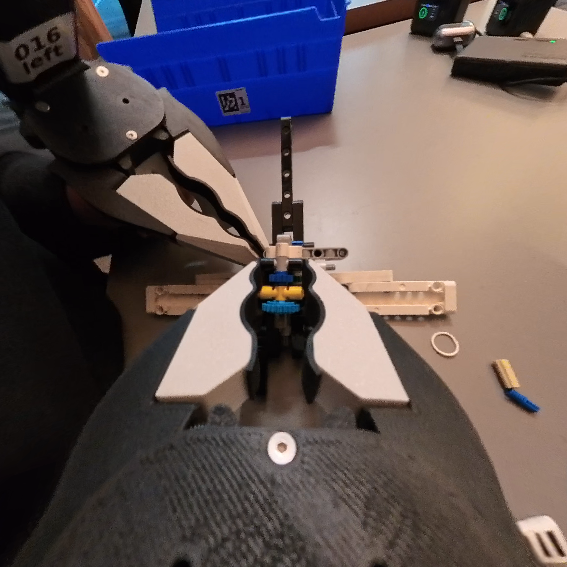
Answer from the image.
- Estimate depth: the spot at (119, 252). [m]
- The camera is 0.246m from the spot at (119, 252).
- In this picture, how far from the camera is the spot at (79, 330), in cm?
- It's 16.3cm away.
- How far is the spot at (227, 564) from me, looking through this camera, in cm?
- I'd estimate 3.7cm.
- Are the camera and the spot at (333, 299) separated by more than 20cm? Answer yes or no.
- No
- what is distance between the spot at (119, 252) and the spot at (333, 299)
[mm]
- About 243mm apart.
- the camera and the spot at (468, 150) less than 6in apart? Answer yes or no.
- No
